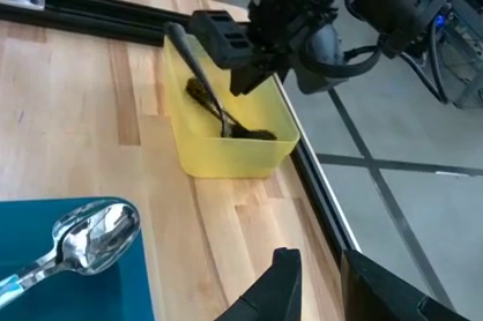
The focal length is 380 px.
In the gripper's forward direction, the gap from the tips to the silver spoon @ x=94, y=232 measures 5.5 inches.
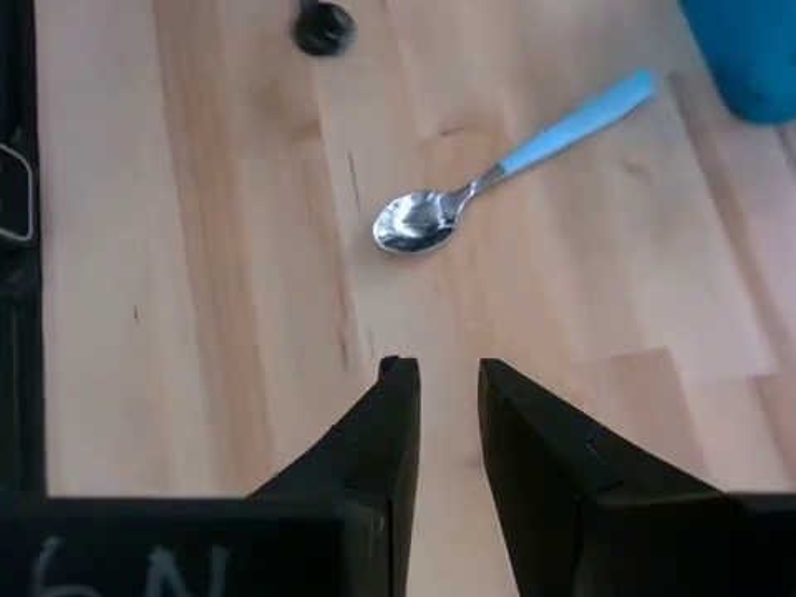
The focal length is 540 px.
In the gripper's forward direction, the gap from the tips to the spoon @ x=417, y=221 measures 5.8 inches.
